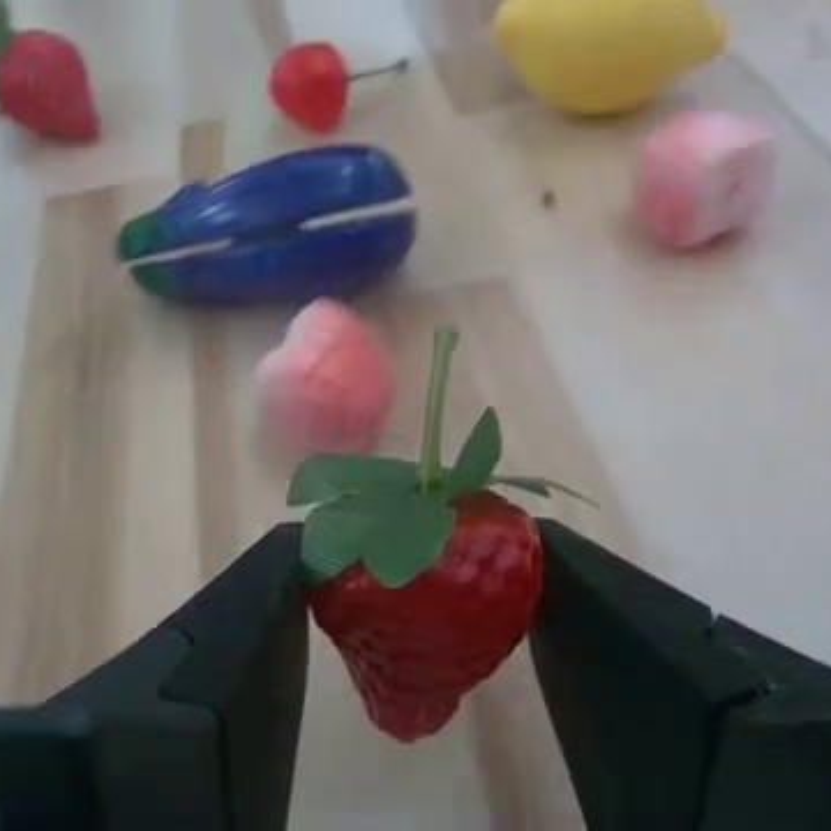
If the robot clears objects from left to right in the image, which does it pick first, the toy strawberry at (x=425, y=605) or the purple-blue eggplant? Format: JSON Answer: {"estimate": "the purple-blue eggplant"}
To bring the camera into contact with one of the purple-blue eggplant or the toy strawberry at (x=425, y=605), which needs more travel? Format: JSON Answer: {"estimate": "the purple-blue eggplant"}
True or false: from the camera, it is false that the purple-blue eggplant is right of the yellow lemon? Format: JSON Answer: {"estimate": "true"}
Which way should a virtual pan shift the view, left or right, so that the yellow lemon drifts toward the centre? Format: JSON Answer: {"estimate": "right"}
If the toy strawberry at (x=425, y=605) were moved to exactly where the yellow lemon is, would it look smaller in the photo? Format: JSON Answer: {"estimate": "yes"}
Which is safer from a crop that removes the bottom part of the photo, the toy strawberry at (x=425, y=605) or the purple-blue eggplant? Format: JSON Answer: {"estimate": "the purple-blue eggplant"}
